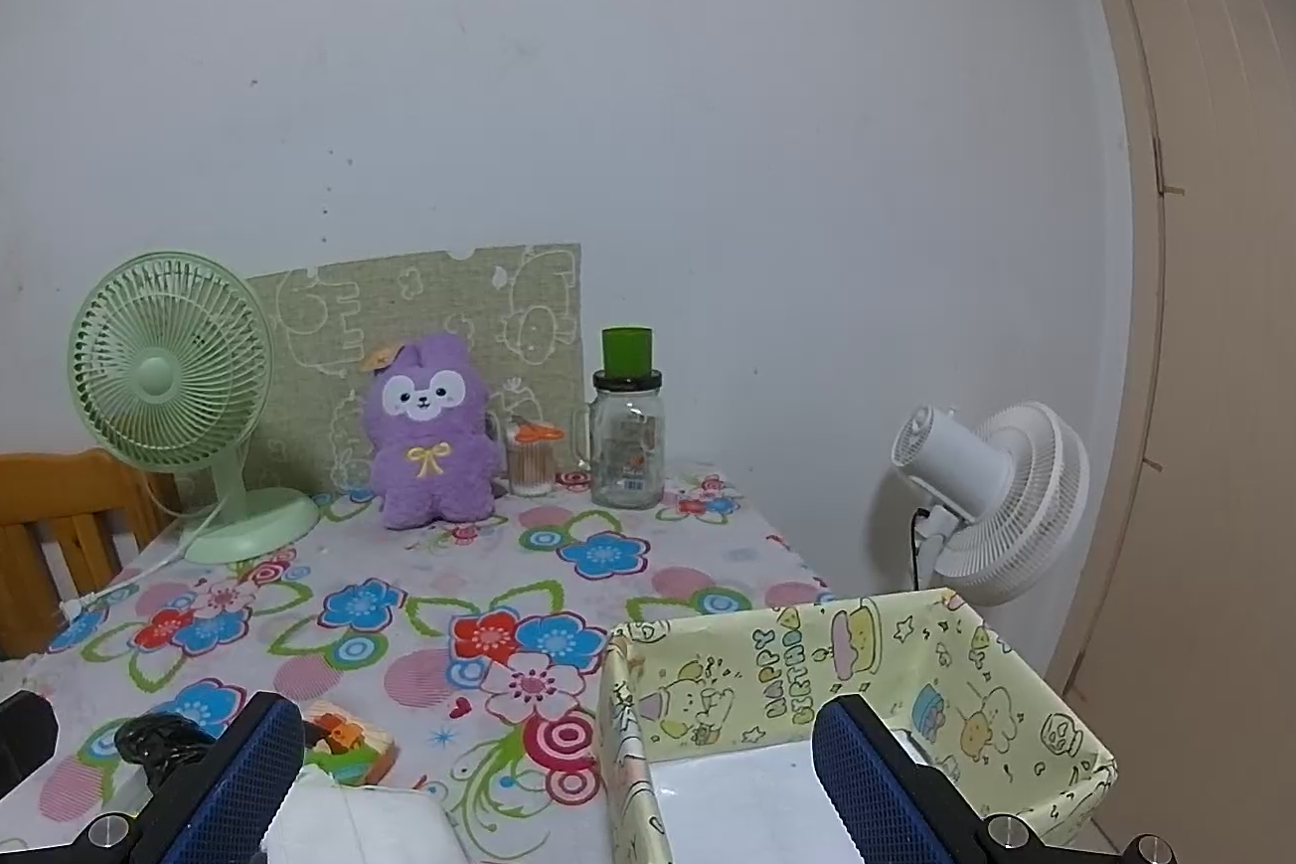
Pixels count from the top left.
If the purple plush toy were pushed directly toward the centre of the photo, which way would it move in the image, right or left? right
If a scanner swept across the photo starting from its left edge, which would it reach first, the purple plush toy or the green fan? the green fan
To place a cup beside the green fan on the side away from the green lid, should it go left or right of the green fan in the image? left
